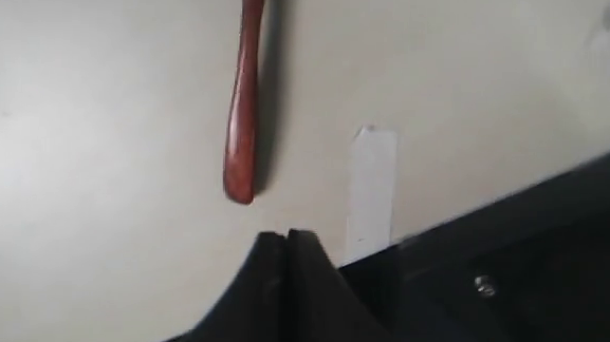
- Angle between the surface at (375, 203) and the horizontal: 1 deg
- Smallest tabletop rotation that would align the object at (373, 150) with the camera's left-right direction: 89 deg
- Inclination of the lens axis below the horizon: 61 deg
